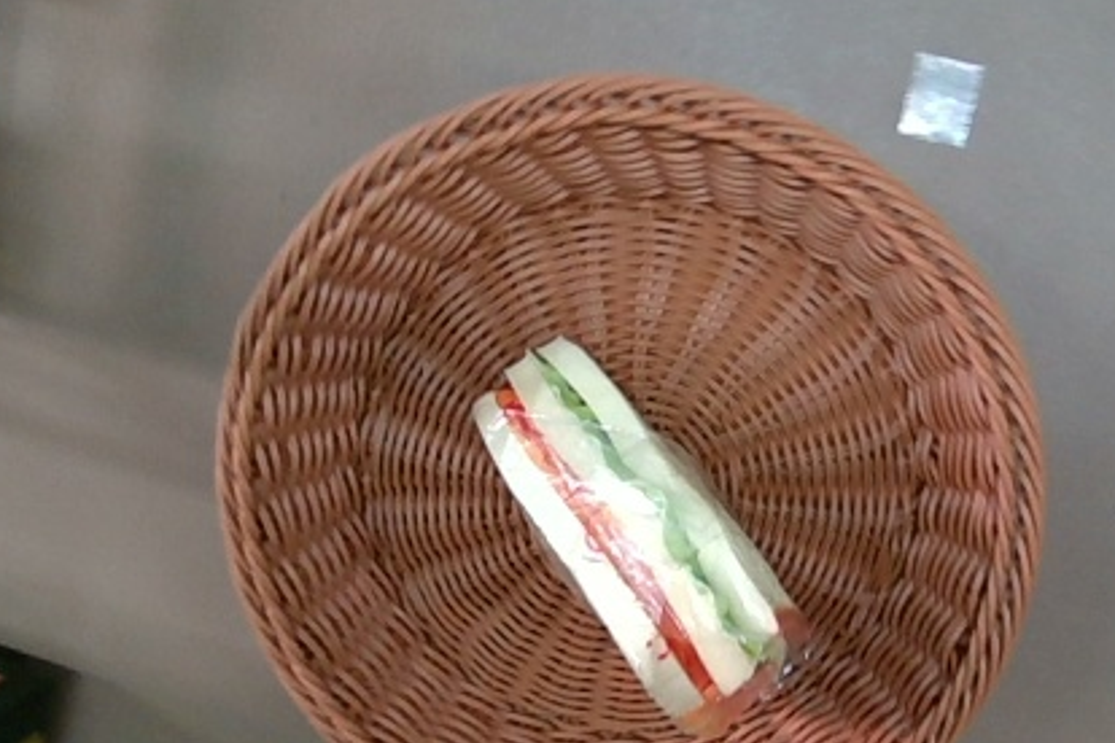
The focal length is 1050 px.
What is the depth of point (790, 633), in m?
0.321
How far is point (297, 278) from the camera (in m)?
0.354
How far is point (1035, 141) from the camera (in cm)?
38.8
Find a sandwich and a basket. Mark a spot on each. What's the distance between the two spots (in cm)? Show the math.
Sandwich: at (634, 534), depth ≈ 33.5 cm
Basket: at (375, 337), depth ≈ 39.9 cm
Gap across the image ≈ 12.5 cm
Depth gap = 39.9 - 33.5 = 6.4 cm
Distance = √(gap across the image² + depth gap²) = √(12.5² + 6.4²) = 14.0 cm
